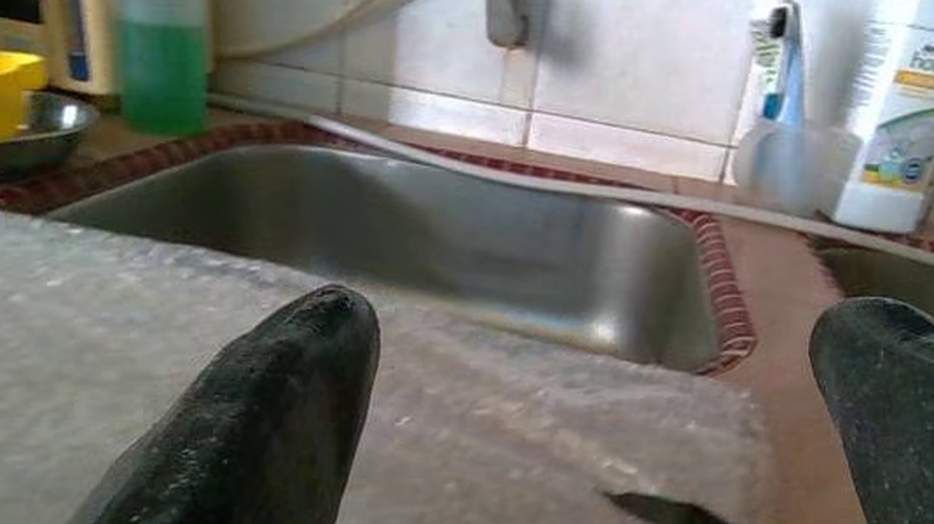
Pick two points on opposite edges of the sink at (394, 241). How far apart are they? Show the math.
True size ~ 11.9 cm
Endpoints: (384, 284), (413, 165)
Size in pixels = sqrt((413 - 384)**2 + (284 - 165)**2) = 122 px
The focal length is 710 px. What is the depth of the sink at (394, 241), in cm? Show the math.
Depth = focal length * true size / size in pixels = 710 * 11.9 / 122 = 69.3 cm
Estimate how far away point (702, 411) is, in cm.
26.1
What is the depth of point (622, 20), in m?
0.64
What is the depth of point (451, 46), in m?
0.68
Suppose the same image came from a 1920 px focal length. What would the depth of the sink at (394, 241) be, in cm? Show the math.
Depth = focal length * true size / size in pixels = 1920 * 11.9 / 122 = 187.3 cm
